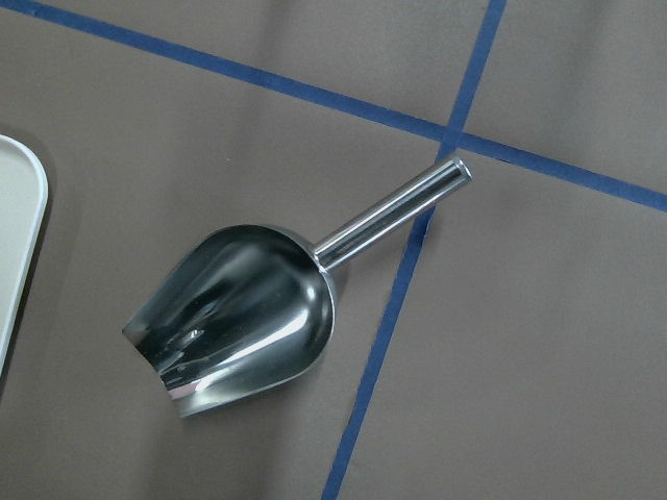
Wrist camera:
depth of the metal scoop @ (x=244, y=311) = 0.292 m.
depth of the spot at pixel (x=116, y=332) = 0.329 m.
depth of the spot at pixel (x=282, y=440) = 0.325 m.
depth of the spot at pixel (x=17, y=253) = 0.326 m.
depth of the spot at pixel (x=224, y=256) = 0.284 m.
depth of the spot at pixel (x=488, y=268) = 0.307 m.
